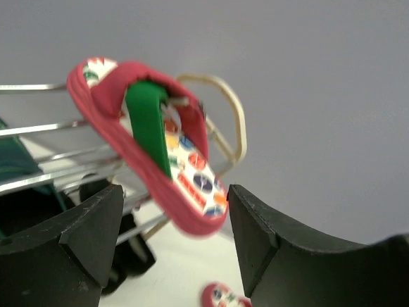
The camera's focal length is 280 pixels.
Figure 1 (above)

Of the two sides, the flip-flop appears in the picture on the left.
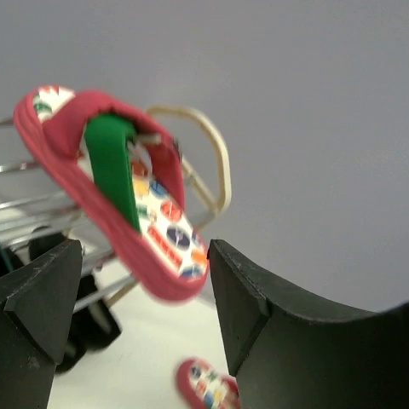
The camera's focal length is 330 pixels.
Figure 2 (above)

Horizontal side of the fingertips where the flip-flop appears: left
